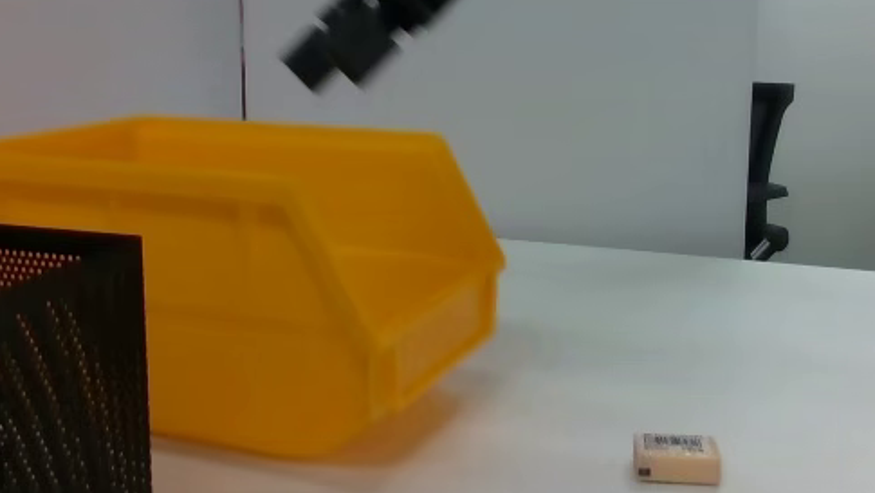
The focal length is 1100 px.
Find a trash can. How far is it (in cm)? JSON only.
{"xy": [240, 260], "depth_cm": 43.2}
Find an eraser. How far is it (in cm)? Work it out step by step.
Pixel: (679, 457)
Edges: (634, 457), (720, 461)
Size in pixels = sqrt((720 - 634)**2 + (461 - 457)**2) = 86 px
Actual size ~ 3.3 cm
Distance from the camera = focal length * actual size / size in pixels = 1100 * 3.3 / 86 = 42.2 cm
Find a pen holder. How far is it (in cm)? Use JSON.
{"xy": [6, 421], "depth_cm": 32.0}
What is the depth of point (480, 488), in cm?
43.1
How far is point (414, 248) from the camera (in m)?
0.543
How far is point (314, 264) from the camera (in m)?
0.415
